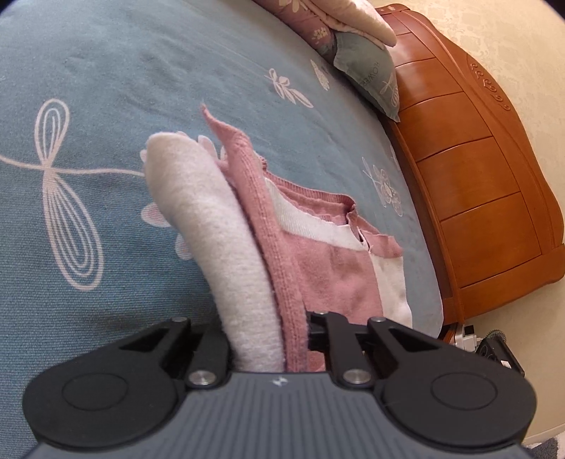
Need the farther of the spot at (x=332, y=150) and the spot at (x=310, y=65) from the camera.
The spot at (x=310, y=65)

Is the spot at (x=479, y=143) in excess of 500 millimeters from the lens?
Yes

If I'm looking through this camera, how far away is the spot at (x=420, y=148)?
About 902 millimeters

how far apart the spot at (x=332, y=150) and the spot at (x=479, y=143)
About 815 millimeters

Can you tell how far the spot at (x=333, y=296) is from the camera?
About 246 millimeters

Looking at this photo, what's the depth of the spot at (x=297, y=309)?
About 91 millimeters

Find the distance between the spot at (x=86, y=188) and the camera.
About 122 millimeters

